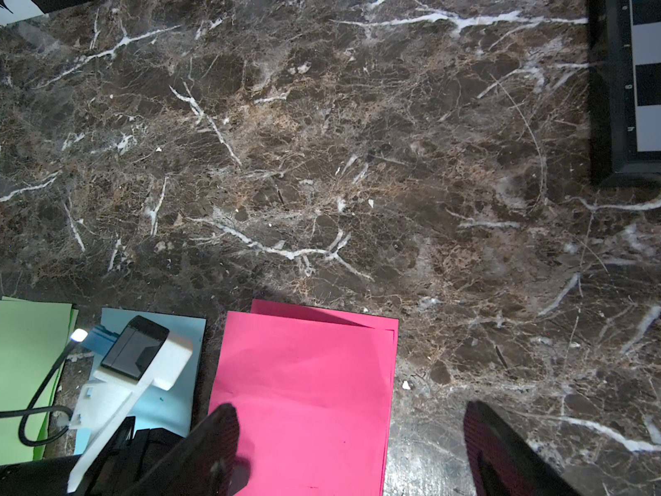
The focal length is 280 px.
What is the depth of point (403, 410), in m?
0.235
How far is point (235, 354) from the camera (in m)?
0.236
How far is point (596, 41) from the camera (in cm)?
24.0
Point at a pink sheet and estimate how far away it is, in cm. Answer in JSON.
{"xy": [303, 374], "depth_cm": 23.0}
